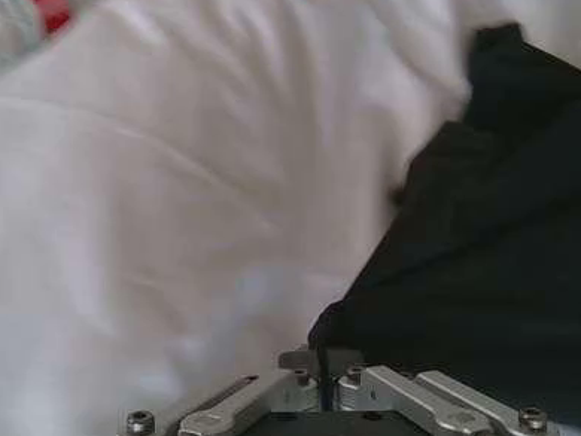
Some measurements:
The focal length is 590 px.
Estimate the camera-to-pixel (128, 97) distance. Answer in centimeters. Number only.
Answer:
26.1
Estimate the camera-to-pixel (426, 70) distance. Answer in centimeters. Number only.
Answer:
37.8
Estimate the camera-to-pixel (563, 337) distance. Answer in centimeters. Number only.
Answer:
25.5
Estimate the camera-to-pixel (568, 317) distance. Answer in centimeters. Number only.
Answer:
26.0
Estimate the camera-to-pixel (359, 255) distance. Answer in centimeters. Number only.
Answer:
25.4
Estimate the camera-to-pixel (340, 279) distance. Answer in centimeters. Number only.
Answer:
24.0
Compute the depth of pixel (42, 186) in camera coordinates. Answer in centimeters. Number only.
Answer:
22.1
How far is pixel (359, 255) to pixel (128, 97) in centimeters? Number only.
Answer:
12.4
